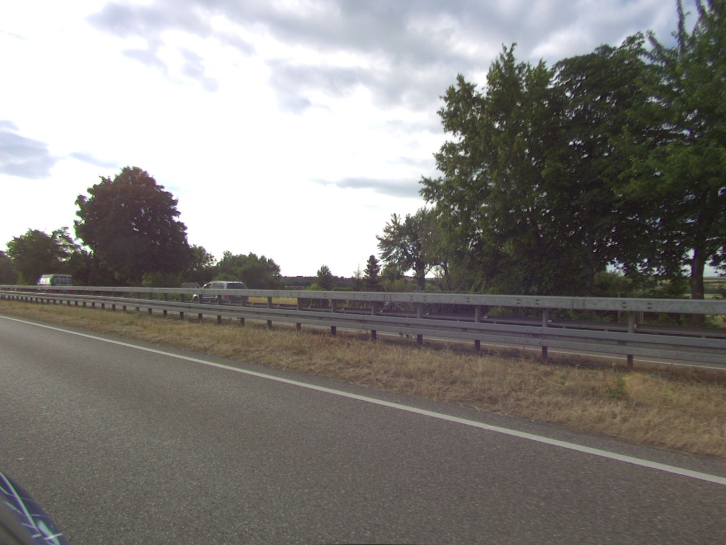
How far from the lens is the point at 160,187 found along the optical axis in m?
51.6

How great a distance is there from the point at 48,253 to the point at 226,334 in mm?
77532

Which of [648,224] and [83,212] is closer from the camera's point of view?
[648,224]

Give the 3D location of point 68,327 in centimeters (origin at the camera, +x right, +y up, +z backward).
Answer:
(-934, -170, -1466)

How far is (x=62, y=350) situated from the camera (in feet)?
32.1

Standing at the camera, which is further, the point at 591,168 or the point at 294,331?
the point at 591,168

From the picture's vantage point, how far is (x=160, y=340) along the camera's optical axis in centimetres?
1061

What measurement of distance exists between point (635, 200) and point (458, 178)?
6.81 m

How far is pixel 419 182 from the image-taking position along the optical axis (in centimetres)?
2218

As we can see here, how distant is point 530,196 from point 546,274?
3.73 metres

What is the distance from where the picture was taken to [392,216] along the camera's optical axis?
2934 inches

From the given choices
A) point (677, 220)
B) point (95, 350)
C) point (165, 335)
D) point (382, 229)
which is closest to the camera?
point (95, 350)

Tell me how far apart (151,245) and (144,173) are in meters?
8.19

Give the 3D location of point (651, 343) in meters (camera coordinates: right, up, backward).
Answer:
(4.10, -0.98, -6.30)

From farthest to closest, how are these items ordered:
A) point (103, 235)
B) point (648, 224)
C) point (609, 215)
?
point (103, 235), point (609, 215), point (648, 224)

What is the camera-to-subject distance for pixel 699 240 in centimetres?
1525

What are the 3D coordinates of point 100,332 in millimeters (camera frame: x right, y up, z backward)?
(-7394, -1650, -12978)

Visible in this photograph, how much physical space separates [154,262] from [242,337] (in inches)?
1621

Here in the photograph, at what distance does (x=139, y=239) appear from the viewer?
1879 inches

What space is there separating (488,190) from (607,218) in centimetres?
499

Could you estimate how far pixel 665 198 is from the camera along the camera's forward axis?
15920 millimetres

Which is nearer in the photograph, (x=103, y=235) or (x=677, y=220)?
(x=677, y=220)

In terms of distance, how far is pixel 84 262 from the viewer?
76.9 m
